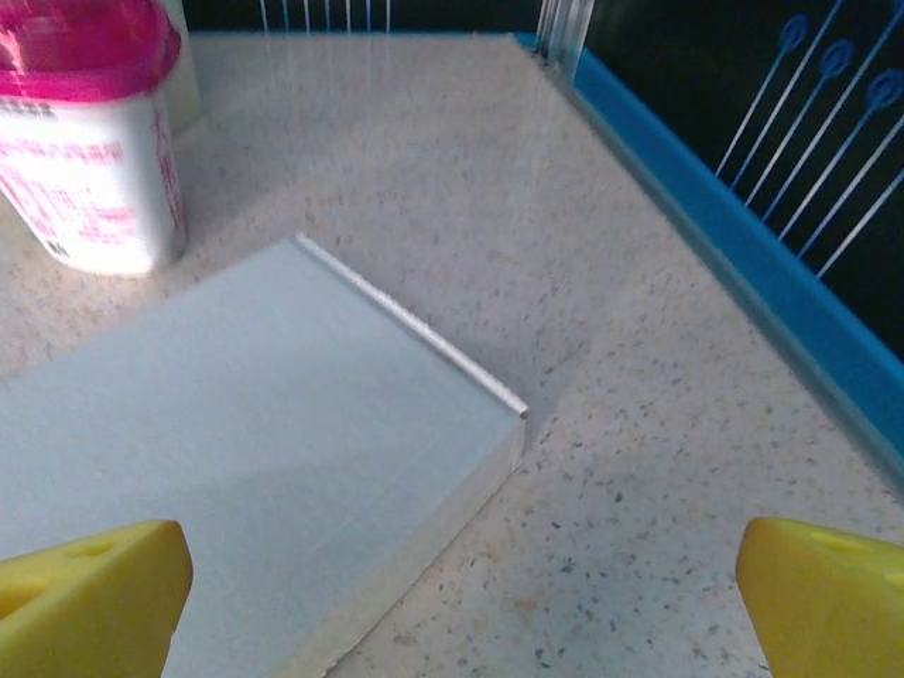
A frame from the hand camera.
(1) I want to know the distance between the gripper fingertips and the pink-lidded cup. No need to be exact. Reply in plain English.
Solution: About 21 centimetres from the pink-lidded cup.
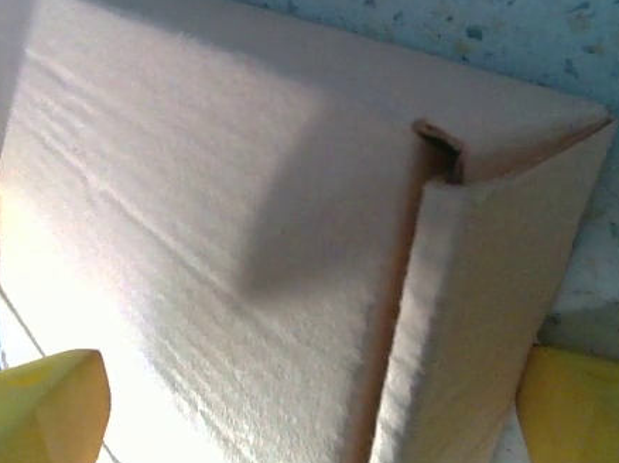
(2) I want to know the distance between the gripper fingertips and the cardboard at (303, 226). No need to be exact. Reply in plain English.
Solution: About 3 centimetres from the cardboard at (303, 226).
